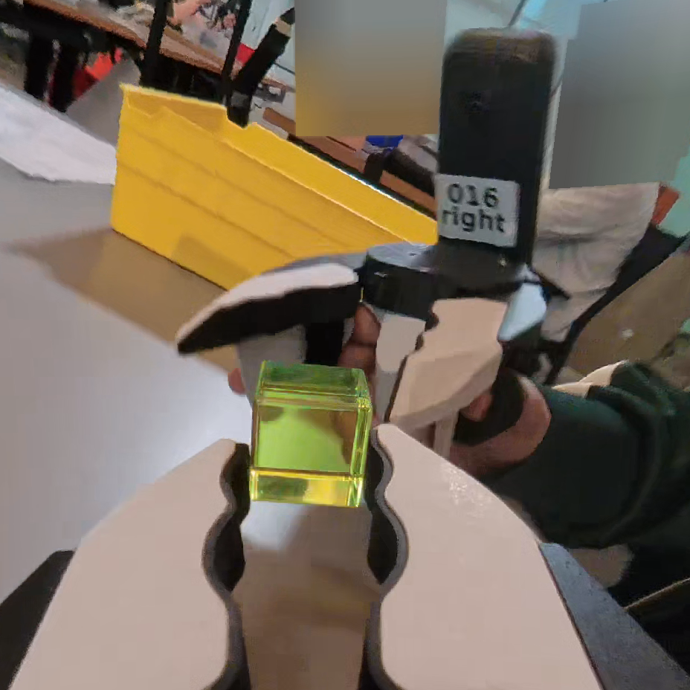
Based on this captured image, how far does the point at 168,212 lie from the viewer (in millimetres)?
507

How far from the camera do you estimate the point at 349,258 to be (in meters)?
0.294

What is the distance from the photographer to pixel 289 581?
0.236m

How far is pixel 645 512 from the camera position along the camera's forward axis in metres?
0.371

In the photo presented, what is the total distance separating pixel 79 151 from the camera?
69.1 cm

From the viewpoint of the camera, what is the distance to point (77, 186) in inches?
23.01
